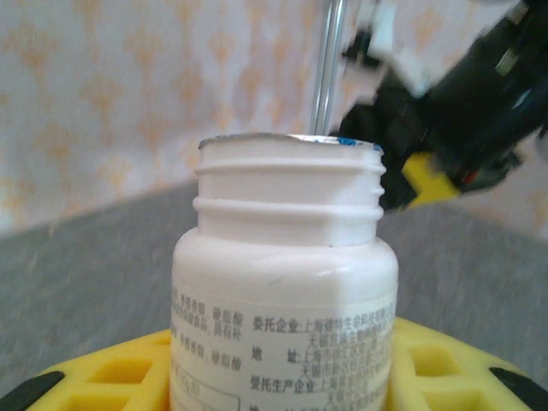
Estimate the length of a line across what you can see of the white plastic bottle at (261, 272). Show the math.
True size ~ 4.1 cm
Edge pixels: (173, 271), (396, 275)
Apparent size = sqrt((396 - 173)**2 + (275 - 271)**2) = 223 px
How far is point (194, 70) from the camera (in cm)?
57.5
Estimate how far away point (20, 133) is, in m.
0.442
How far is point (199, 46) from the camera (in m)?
0.563
